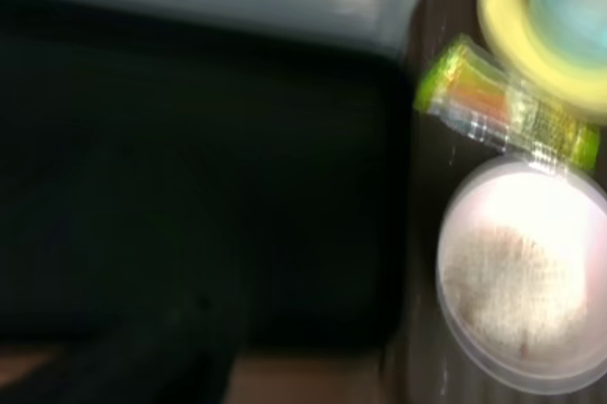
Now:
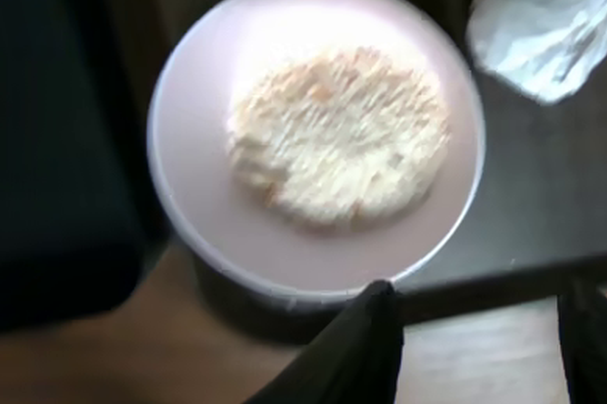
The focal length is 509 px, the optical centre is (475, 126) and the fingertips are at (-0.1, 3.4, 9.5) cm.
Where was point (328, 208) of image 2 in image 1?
[505, 331]
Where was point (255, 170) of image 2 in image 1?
[465, 289]
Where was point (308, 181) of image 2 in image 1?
[496, 308]
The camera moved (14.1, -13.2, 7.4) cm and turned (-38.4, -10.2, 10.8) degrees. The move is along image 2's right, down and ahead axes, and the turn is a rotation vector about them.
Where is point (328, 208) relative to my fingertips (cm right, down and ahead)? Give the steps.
Match in image 1: (505, 331)
Lens distortion: small
Without the rotation = (505, 331) rotated by (38.4, 10.2, -10.8) degrees = (604, -41)
Parallax in x = 604 − 328 = 276 px
Pixels from centre = 604 − 475 = 129 px
Depth = (focal length × move right − pixels from centre × move ahead) ÷ parallax = (509 × 14.1 − 129 × 7.4) ÷ 276 = (7176.9 − 954.6) ÷ 276 = 6222.3 ÷ 276 = 22.5 cm
Right of the camera = (x − centre x) × depth ÷ focal length = (328 − 475) × 22.5 ÷ 509 = -6.5 cm
Down from the camera = (y − centre y) × depth ÷ focal length = (208 − 126) × 22.5 ÷ 509 = 3.6 cm
Offset = (right, down, depth) − fingertips = (-6.5, 3.6, 22.5) − (-0.1, 3.4, 9.5) = (-6.4, 0.2, 13.0) cm
Would the fingertips close on that exact spot? no
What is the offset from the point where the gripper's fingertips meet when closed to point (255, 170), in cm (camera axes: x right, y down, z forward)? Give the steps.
Match in image 1: (465, 289)
Lens distortion: small
Without the rotation = (465, 289) rotated by (38.4, 10.2, -10.8) degrees = (558, -75)
Parallax in x = 558 − 255 = 303 px
Pixels from centre = 558 − 475 = 83 px
Depth = (focal length × move right − pixels from centre × move ahead) ÷ parallax = (509 × 14.1 − 83 × 7.4) ÷ 303 = (7176.9 − 614.2) ÷ 303 = 6562.7 ÷ 303 = 21.7 cm
Right of the camera = (x − centre x) × depth ÷ focal length = (255 − 475) × 21.7 ÷ 509 = -9.4 cm
Down from the camera = (y − centre y) × depth ÷ focal length = (170 − 126) × 21.7 ÷ 509 = 1.9 cm
Offset = (right, down, depth) − fingertips = (-9.4, 1.9, 21.7) − (-0.1, 3.4, 9.5) = (-9.3, -1.5, 12.2) cm
Would the fingertips close on that exact spot? no
